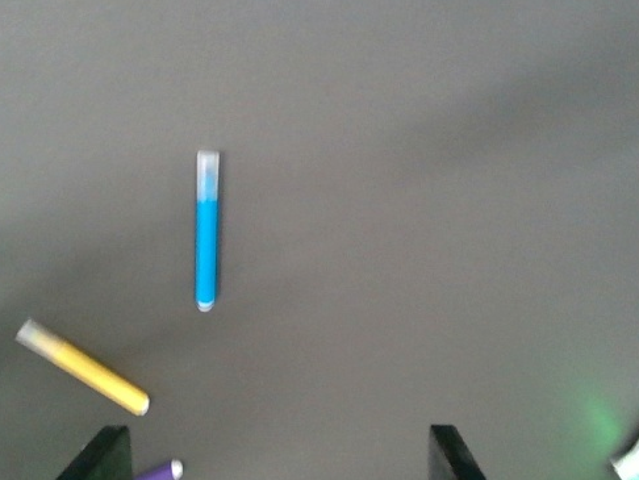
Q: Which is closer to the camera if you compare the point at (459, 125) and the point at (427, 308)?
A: The point at (459, 125).
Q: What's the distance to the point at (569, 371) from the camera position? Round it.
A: ~52 cm.
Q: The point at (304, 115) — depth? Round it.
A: ~36 cm.
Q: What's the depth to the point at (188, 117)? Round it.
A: ~35 cm.
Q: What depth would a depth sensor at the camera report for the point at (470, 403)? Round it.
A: ~52 cm.
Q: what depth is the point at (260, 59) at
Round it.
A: ~34 cm.
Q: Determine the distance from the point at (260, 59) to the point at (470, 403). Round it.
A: ~39 cm.
